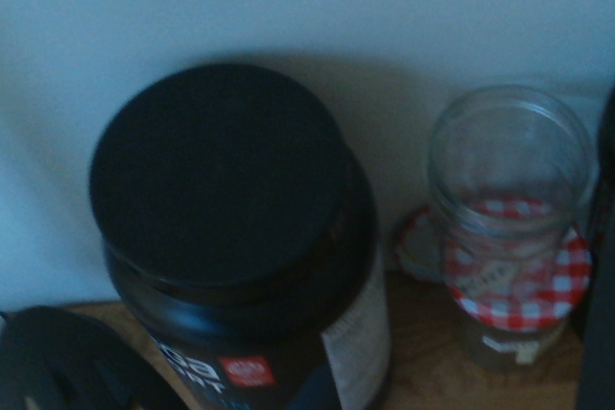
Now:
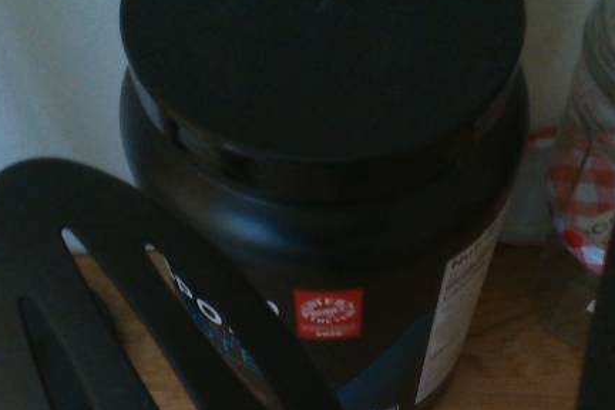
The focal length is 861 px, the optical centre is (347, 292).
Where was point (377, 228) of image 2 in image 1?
[264, 318]
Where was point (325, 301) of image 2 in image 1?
[240, 363]
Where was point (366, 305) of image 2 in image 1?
[271, 365]
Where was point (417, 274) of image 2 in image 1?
[302, 343]
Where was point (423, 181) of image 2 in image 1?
[289, 288]
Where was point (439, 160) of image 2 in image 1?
[295, 276]
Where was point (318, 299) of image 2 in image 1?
[235, 363]
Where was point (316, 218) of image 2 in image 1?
[222, 314]
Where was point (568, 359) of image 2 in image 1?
[482, 381]
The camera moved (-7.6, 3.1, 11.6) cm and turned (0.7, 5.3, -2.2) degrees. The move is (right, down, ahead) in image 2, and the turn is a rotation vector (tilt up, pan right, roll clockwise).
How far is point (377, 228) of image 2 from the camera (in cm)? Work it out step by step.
Match in image 1: (264, 318)
Lens distortion: small
Corrected for the turn = (264, 318) rotated by (-0.7, -5.3, 2.2) degrees = (181, 324)
Disparity in x = 181 − 377 = -196 px
Pixels from centre = 181 − 347 = -166 px
Depth = (focal length × move right − pixels from centre × move ahead) / disparity = (861 × (-7.6) − (-166) × 11.6) / (-196) = (-6543.6 − (-1925.6)) / (-196) = -4618 / (-196) = 23.6 cm
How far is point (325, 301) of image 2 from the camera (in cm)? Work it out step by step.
Match in image 1: (240, 363)
Lens distortion: small
Corrected for the turn = (240, 363) rotated by (-0.7, -5.3, 2.2) degrees = (155, 369)
Disparity in x = 155 − 325 = -170 px
Pixels from centre = 155 − 347 = -192 px
Depth = (focal length × move right − pixels from centre × move ahead) / disparity = (861 × (-7.6) − (-192) × 11.6) / (-170) = (-6543.6 − (-2227.2)) / (-170) = -4316.4 / (-170) = 25.4 cm
